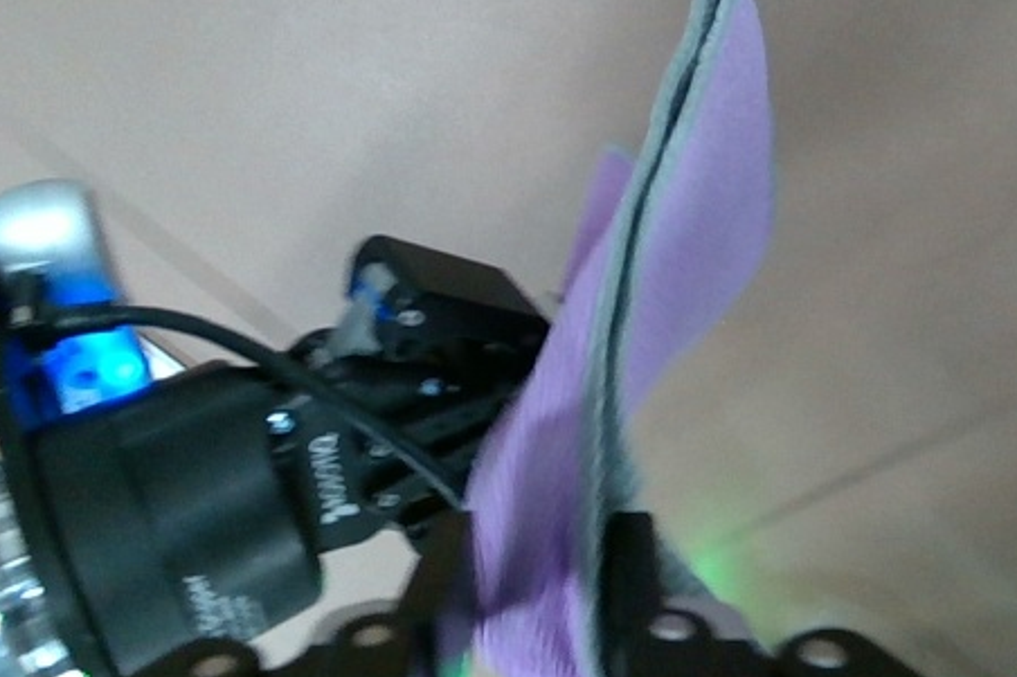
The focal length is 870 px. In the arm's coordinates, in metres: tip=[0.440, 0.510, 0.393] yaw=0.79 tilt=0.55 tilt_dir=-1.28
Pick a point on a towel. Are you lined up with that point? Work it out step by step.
Towel: at (687, 210)
Where the gripper would land: (544, 554)
Error right in the image ≈ 0.015 m
Error up in the image ≈ 0.052 m
Image right, in the arm's axes = (cos(yaw), sin(yaw)) = (cos(0.79), sin(0.79)) = (0.704, 0.710)
Image up, in the arm's axes = (-sin(yaw), cos(yaw)) = (-0.710, 0.704)
Move = error right · image right + error up · image up = 0.015 · (0.704, 0.710) + 0.052 · (-0.710, 0.704) = (-0.026, 0.047) m
Target = tip + move = (0.440, 0.510) + (-0.026, 0.047) = (0.414, 0.557) m
Distance to move = √((-0.026)² + 0.047²) = 0.054 m
Lined up (within 0.02 m)? 0.054 ≥ 0.02, so no
